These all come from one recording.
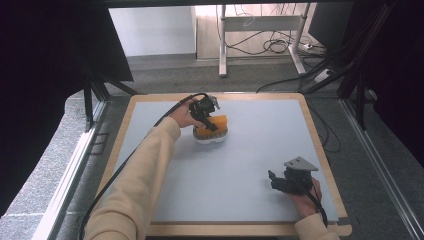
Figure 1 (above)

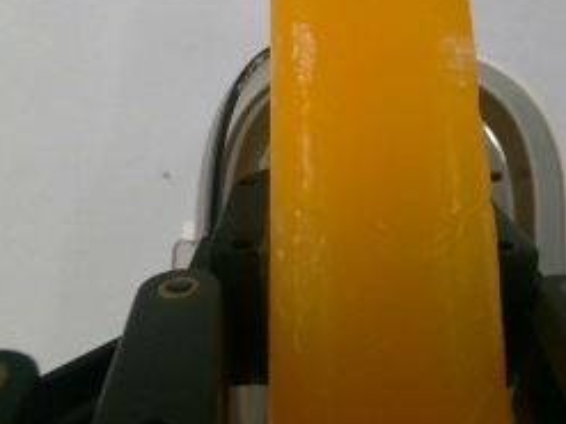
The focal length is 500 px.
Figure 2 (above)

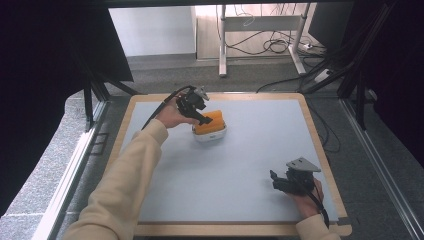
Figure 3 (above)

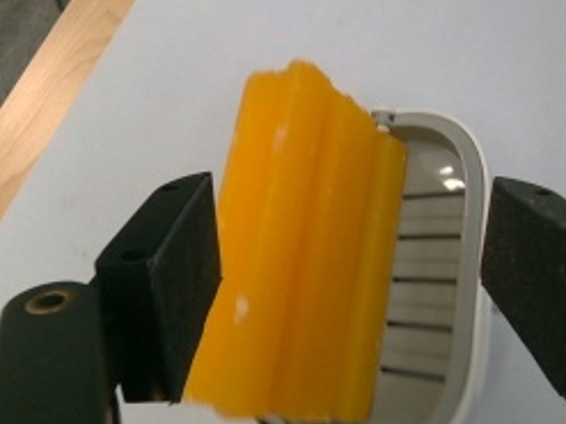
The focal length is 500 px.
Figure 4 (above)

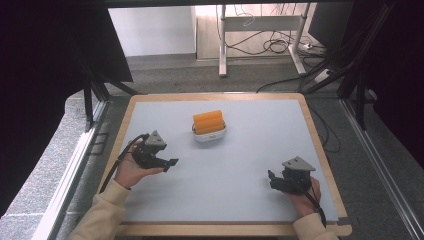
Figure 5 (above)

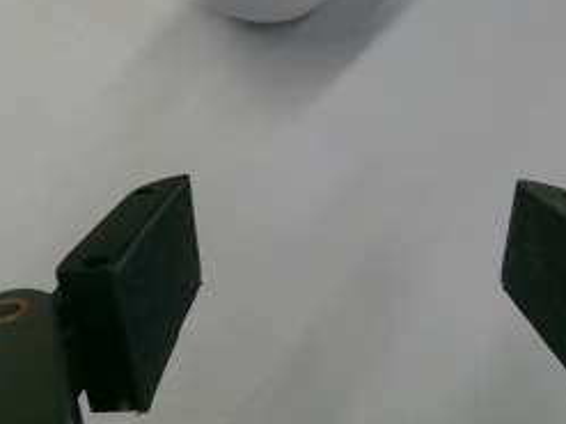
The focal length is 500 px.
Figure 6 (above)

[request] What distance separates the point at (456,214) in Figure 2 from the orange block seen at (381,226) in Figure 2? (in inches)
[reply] 0.5 inches
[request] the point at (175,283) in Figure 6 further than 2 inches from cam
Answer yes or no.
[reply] Yes
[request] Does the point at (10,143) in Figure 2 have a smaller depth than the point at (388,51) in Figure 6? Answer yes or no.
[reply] Yes
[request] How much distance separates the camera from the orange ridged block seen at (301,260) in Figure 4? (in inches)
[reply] 6.2 inches
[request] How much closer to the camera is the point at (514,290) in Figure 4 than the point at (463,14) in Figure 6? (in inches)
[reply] 5.0 inches
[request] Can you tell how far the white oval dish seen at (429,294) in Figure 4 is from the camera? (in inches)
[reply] 6.9 inches
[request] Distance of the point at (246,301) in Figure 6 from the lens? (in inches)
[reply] 7.2 inches
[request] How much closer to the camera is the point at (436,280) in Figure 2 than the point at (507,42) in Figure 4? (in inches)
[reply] 6.8 inches
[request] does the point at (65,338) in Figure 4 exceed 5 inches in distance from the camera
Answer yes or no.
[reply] No
